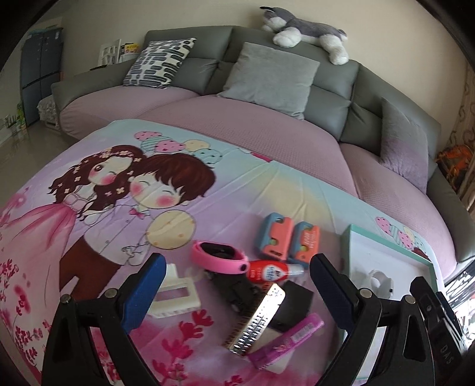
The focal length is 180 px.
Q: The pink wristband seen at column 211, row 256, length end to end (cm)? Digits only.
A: 6.2
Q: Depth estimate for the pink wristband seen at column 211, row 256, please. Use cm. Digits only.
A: 17.3
